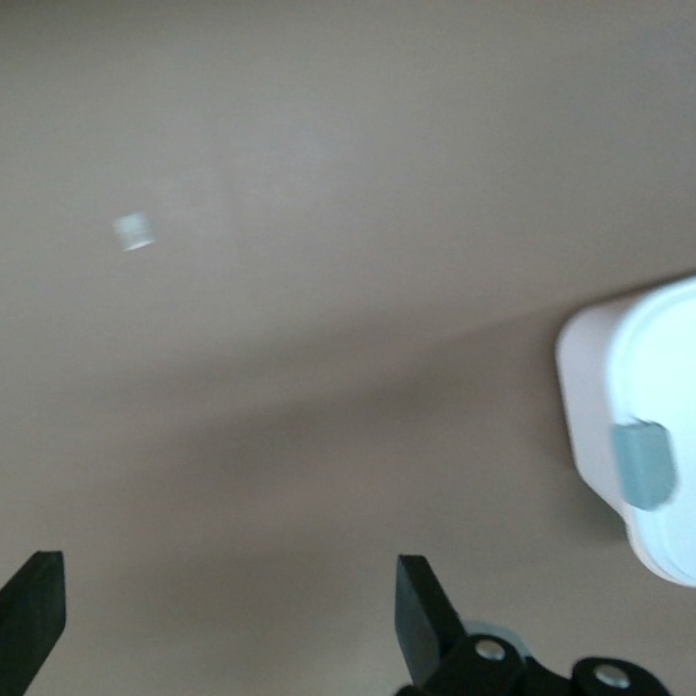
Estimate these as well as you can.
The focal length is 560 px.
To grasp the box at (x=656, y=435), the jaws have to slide right.
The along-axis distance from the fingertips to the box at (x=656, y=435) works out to 22.8 cm.
